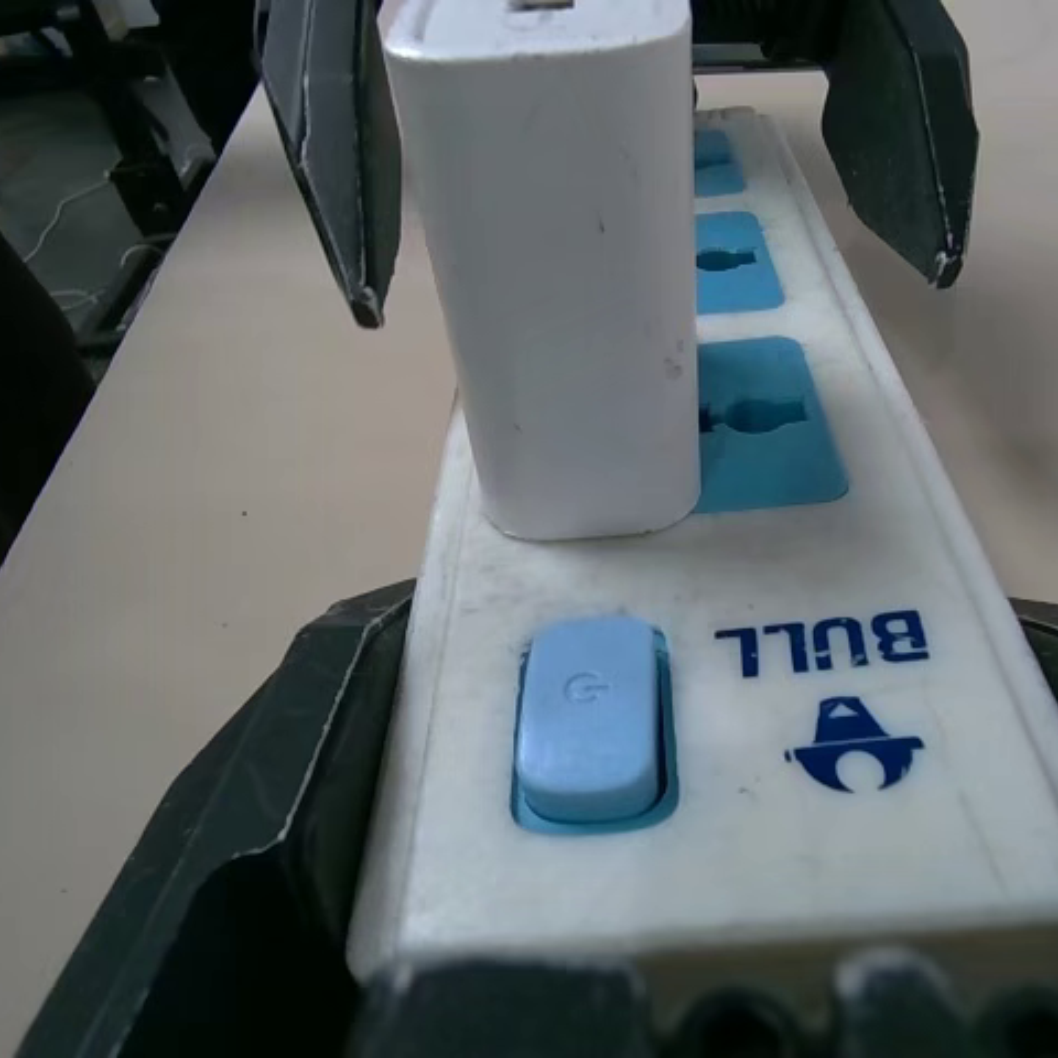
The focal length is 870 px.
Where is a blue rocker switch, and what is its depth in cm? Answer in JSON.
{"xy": [589, 695], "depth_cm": 6.8}
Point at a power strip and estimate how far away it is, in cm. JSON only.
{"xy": [884, 783], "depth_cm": 6.5}
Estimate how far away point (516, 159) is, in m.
0.065
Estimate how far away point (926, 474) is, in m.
0.089
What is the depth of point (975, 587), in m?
0.077
